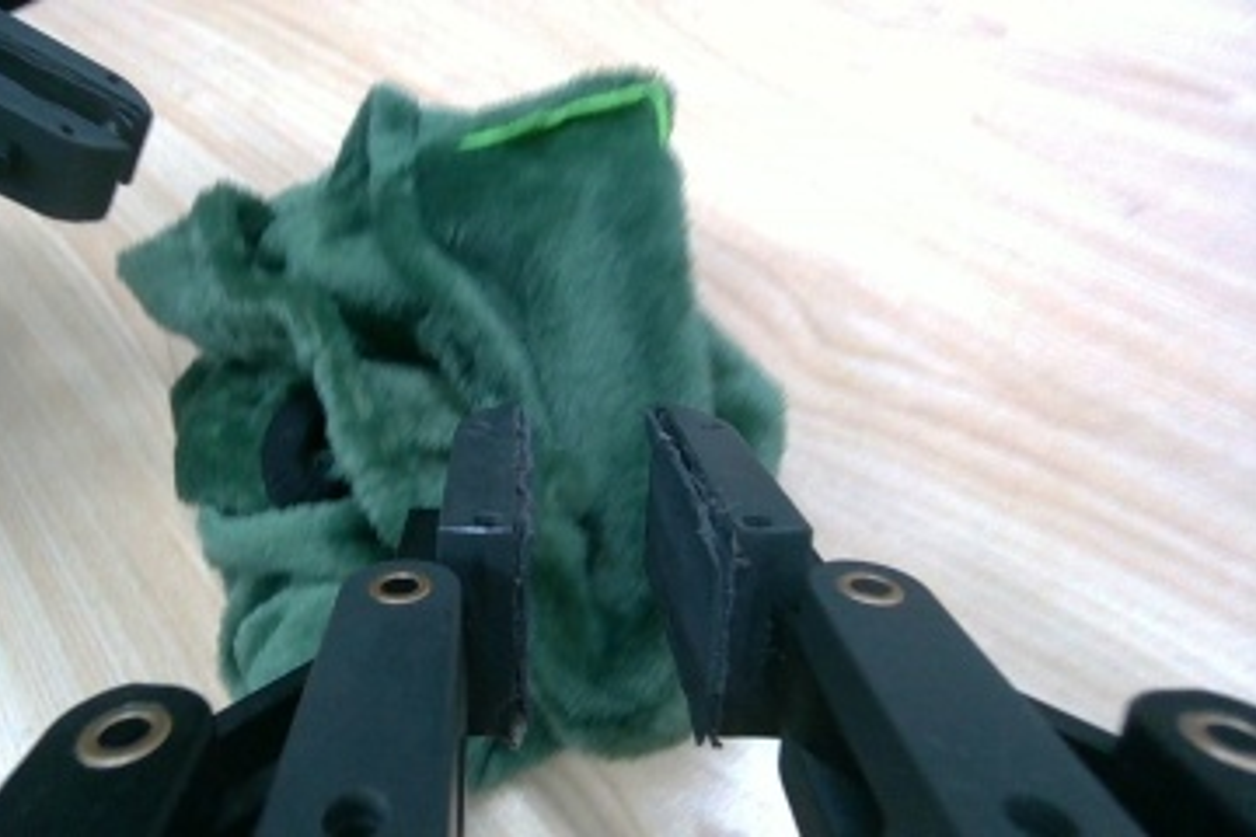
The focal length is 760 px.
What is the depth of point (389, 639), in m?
0.063
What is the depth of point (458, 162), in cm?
15.2
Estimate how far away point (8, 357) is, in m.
0.255
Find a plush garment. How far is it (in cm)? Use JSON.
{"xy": [455, 280], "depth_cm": 14.9}
